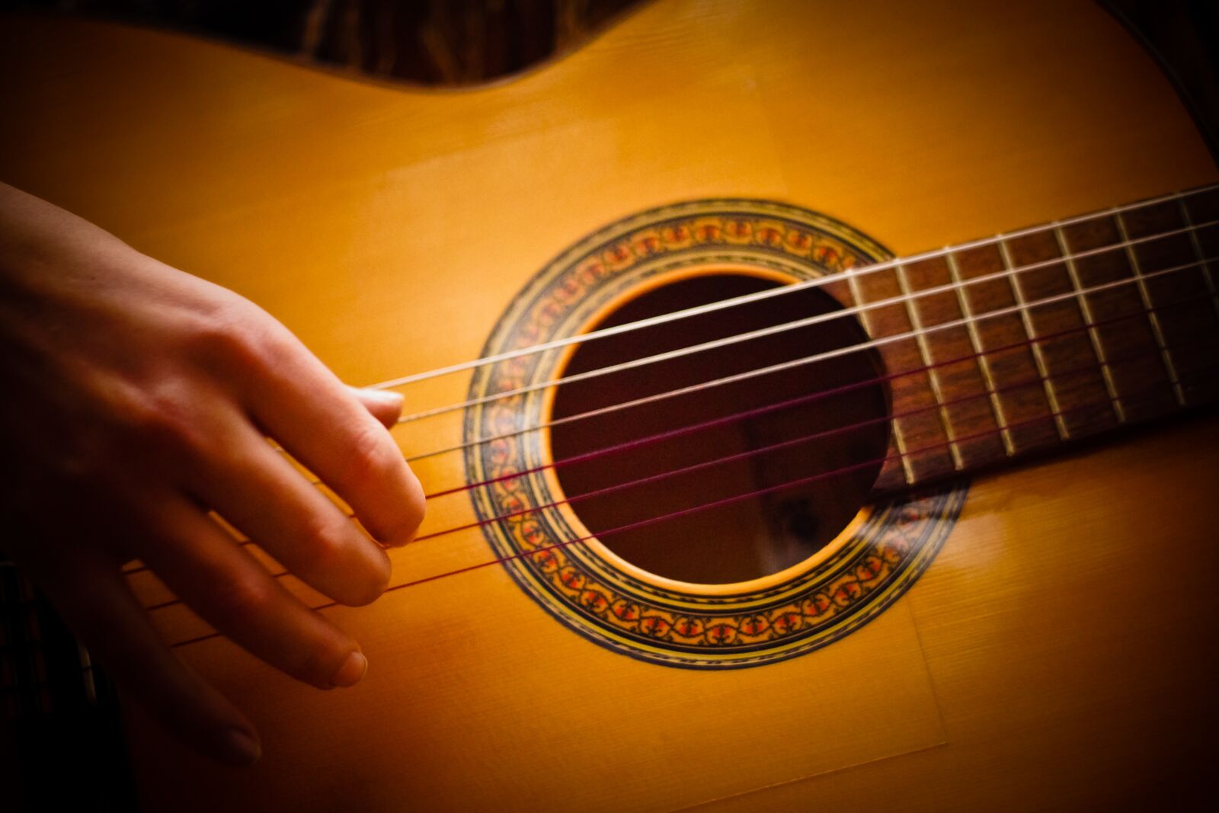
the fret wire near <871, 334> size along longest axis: 50 millimeters
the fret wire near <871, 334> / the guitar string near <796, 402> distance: 27 millimeters
